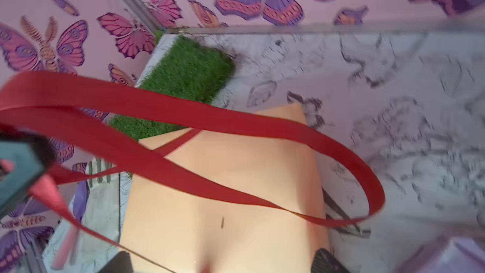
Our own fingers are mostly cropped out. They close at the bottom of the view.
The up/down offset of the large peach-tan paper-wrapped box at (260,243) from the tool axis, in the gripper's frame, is 7.0 cm down.
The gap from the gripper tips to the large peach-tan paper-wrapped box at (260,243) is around 10.3 cm.
